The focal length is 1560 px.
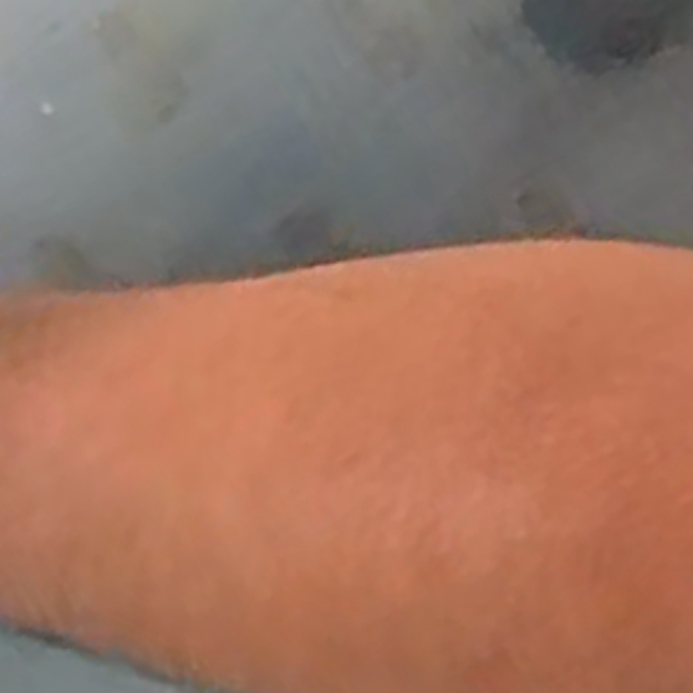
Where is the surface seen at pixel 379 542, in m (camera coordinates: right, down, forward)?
(0.005, 0.032, 0.258)

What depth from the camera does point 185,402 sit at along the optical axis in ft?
0.936

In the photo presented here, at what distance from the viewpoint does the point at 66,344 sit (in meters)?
0.308

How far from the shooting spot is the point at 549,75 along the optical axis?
0.418 m

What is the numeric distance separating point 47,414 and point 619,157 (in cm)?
18.5

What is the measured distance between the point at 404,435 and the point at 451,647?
0.034 metres

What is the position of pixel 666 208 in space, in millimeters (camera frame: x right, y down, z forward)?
(86, -37, 416)

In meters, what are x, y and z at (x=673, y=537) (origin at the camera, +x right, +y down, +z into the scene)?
(0.049, 0.029, 0.236)

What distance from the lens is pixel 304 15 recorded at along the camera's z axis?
1.387 ft

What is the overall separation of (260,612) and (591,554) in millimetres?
63

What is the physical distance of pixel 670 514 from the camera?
23.6 centimetres

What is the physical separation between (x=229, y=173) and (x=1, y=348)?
4.64 inches

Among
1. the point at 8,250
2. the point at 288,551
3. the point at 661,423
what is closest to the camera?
the point at 661,423

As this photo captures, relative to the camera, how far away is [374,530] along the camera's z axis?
25.9 cm

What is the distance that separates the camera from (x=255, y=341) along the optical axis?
0.938ft

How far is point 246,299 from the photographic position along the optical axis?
0.298 metres

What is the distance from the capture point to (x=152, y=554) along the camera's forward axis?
0.287 metres

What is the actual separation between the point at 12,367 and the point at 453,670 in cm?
11.0

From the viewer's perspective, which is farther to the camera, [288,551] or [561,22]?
[561,22]

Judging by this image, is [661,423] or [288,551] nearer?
[661,423]

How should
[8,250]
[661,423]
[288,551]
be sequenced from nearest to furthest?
[661,423]
[288,551]
[8,250]

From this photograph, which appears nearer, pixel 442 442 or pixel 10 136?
pixel 442 442

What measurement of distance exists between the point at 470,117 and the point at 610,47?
0.044 meters
